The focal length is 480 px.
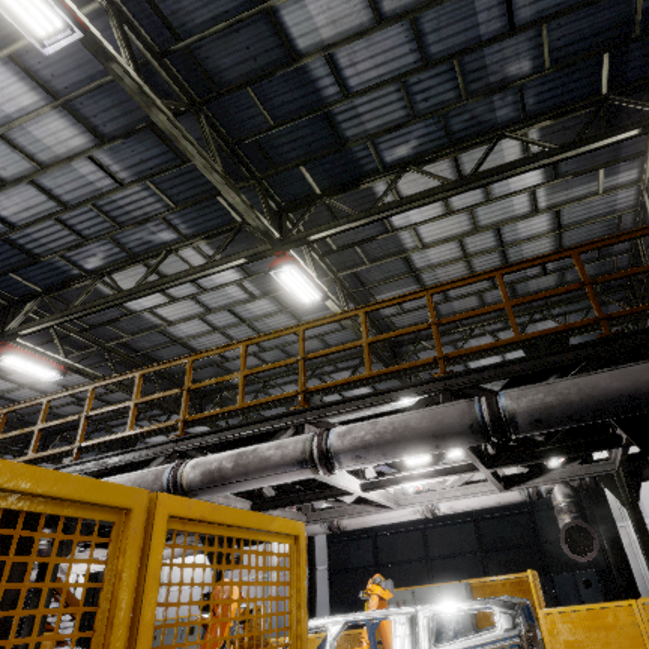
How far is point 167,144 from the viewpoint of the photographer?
8724mm

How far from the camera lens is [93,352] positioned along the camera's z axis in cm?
1482

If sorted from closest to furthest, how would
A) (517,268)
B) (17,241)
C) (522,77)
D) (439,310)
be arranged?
(517,268), (522,77), (17,241), (439,310)

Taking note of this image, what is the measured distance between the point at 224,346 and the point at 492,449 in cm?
499

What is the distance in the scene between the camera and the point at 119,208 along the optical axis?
10.2 m

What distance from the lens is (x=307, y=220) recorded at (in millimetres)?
10726

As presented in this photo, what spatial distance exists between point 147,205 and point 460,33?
6.90 metres

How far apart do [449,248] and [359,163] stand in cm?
380

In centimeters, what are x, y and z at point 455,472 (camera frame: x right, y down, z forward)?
(204, 222, 741)

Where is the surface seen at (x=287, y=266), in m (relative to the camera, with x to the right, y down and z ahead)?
(-0.69, -1.19, 9.66)

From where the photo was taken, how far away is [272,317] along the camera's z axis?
47.4 feet

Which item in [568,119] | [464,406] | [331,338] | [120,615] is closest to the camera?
[120,615]

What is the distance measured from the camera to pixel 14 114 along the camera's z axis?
8.22m

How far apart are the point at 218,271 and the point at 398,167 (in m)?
4.33

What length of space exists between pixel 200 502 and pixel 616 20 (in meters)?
8.94

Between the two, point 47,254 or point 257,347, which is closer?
point 47,254

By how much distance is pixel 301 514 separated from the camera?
10137mm

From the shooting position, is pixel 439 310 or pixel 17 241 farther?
pixel 439 310

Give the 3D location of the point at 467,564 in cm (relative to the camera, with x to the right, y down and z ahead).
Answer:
(519, 840, 1759)

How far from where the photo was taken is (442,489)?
9329 millimetres

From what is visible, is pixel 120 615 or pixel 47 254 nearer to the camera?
pixel 120 615

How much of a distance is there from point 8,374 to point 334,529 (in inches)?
488

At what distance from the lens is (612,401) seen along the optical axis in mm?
4580
